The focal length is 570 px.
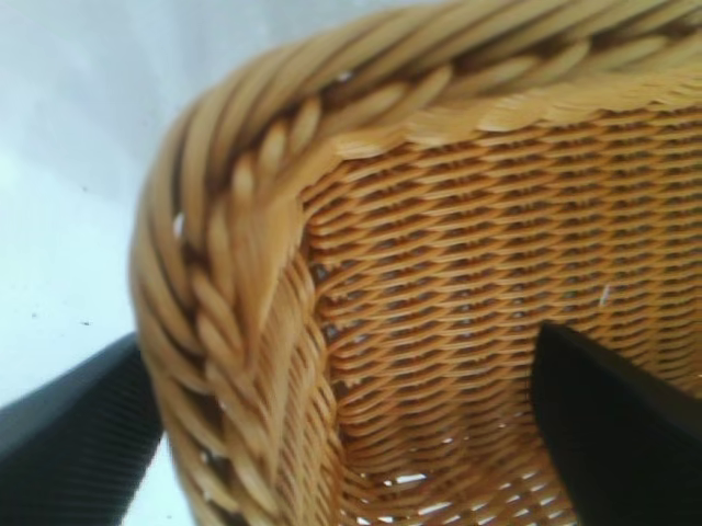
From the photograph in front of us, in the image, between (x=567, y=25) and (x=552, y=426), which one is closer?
(x=567, y=25)

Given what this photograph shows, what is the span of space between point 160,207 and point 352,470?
0.146 meters

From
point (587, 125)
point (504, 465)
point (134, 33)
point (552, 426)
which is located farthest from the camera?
point (504, 465)

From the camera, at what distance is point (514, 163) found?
0.177 m

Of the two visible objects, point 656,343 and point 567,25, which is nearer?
point 567,25

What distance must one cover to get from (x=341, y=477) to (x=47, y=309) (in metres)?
0.106

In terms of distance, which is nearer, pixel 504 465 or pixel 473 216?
pixel 473 216

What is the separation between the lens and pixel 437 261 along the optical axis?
17.8 cm

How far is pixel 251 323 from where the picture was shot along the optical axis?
0.304 ft

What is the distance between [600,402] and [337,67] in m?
0.069

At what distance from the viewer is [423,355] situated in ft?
0.622

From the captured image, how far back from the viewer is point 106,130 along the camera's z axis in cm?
16.2

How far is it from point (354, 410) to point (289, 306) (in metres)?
0.056

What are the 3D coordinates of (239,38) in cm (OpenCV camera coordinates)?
(-3.3, -6.1, 16.6)

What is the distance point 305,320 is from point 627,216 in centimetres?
11.6

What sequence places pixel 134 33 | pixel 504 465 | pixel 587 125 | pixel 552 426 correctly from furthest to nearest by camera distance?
pixel 504 465 > pixel 587 125 > pixel 134 33 > pixel 552 426

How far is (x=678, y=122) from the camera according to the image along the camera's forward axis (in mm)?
186

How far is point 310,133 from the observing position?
3.08 inches

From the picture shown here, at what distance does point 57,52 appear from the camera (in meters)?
0.154

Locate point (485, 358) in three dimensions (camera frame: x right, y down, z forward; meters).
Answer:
(0.045, 0.038, 0.197)

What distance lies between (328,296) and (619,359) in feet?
0.285

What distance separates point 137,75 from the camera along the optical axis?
16.1 centimetres

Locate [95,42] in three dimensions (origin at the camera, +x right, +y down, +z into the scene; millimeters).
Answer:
(-70, -56, 156)
